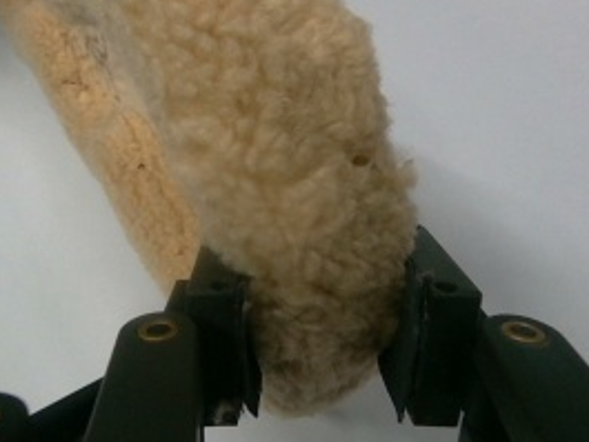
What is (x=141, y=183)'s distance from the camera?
6.02 inches

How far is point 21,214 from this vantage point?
0.646 ft

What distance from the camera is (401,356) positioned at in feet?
0.279

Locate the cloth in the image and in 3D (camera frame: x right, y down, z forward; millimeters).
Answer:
(283,189), at (-2, -5, 79)

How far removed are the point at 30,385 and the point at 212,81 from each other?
5.58 inches

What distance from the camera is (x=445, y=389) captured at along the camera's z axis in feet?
0.264

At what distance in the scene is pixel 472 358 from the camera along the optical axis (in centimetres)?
7.7

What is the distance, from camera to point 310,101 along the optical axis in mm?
77

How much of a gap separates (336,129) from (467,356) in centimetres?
4.2

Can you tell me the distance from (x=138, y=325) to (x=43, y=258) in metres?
0.137

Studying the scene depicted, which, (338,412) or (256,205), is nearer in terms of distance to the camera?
(256,205)

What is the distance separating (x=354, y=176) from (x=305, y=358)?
0.109 ft

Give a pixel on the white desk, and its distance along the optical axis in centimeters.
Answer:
(570, 101), 20.1 centimeters

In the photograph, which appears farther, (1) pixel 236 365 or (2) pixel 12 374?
(2) pixel 12 374

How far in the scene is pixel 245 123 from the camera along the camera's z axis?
0.253 feet

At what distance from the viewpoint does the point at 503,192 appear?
0.184 m

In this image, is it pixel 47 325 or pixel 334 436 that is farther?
pixel 47 325

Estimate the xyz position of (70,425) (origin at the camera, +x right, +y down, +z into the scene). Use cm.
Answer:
(-3.1, 2.8, 6.3)

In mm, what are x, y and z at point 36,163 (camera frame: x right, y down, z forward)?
(-116, -26, 210)
